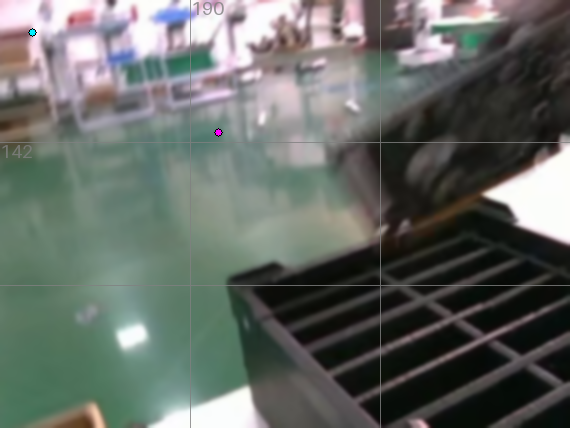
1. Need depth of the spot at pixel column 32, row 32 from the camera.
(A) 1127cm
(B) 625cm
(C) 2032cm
B
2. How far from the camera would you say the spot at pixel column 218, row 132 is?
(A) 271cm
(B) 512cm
B
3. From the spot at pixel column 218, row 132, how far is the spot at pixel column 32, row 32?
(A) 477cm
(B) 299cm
B
